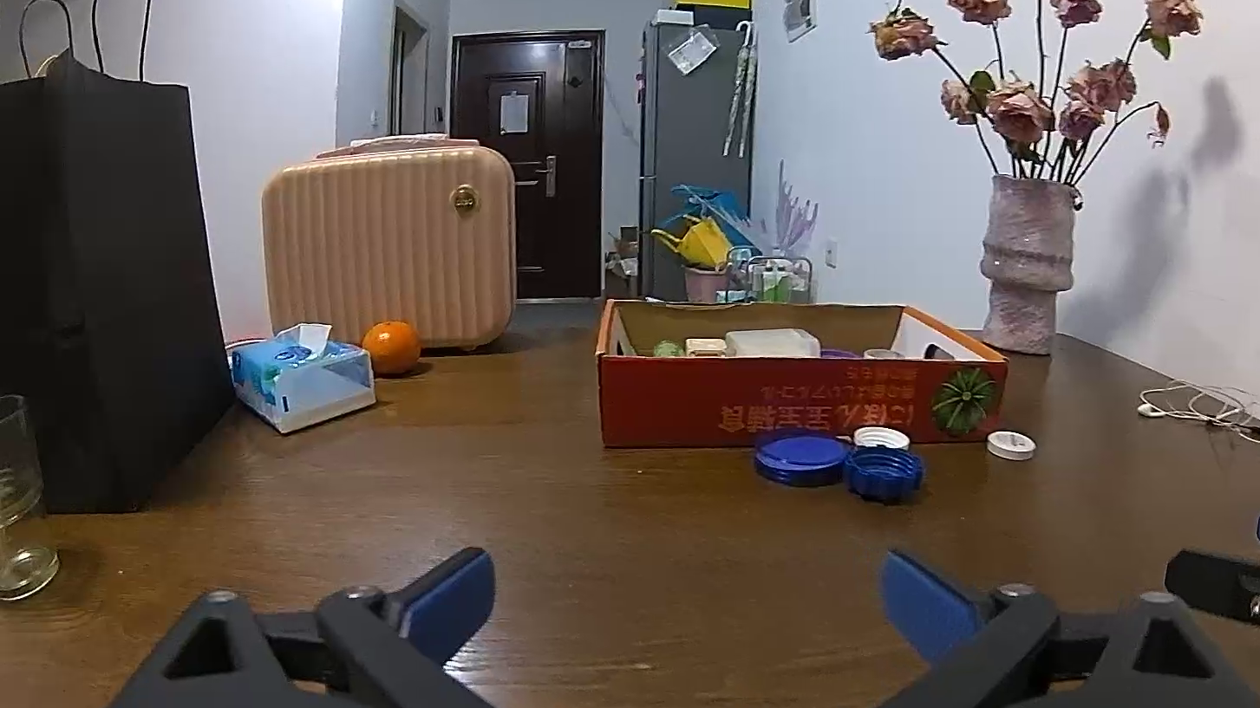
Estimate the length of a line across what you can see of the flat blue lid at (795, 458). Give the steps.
True size ≈ 6.2 cm
Edges: (755, 450), (842, 468)
Apparent size = √((842 − 755)² + (468 − 450)²) = 89 px
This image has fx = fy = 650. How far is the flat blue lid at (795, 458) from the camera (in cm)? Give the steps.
Depth = focal length × true size / apparent size = 650 × 6.2 / 89 = 45.3 cm
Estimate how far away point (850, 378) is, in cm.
47.1
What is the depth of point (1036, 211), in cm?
73.3
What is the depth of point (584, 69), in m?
4.442
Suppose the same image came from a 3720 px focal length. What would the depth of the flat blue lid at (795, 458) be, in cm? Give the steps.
Depth = focal length × true size / apparent size = 3720 × 6.2 / 89 = 259.1 cm
